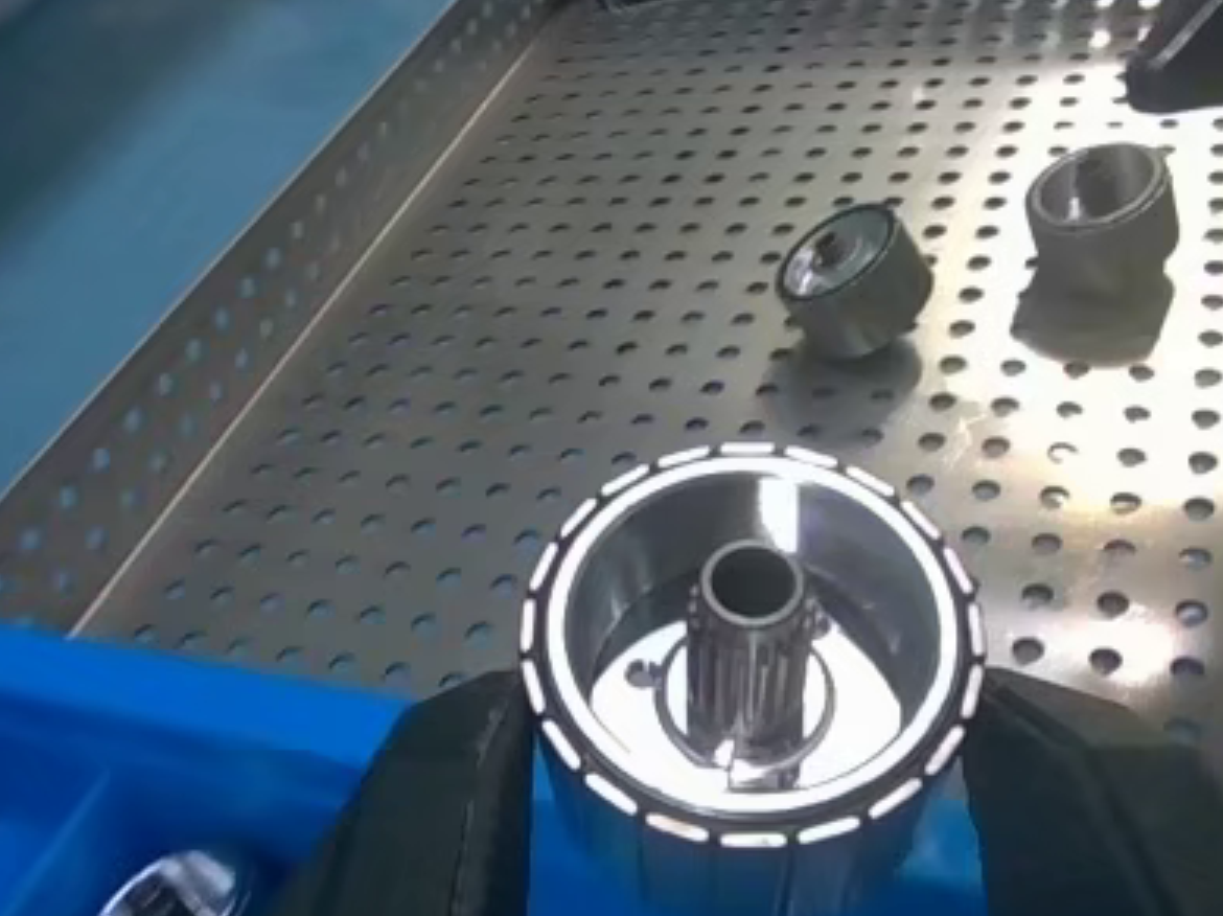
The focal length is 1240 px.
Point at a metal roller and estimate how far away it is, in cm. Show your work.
Position in the image: (747, 622)
Edge pixels: (634, 885), (845, 464)
Size in the image = √((845 − 634)² + (885 − 464)²) = 471 px
Real size ≈ 3.9 cm
Depth = focal length × real size / size in the image = 1240 × 3.9 / 471 = 10.3 cm
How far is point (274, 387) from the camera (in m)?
0.371
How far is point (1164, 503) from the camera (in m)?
0.269
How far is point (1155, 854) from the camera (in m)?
0.073
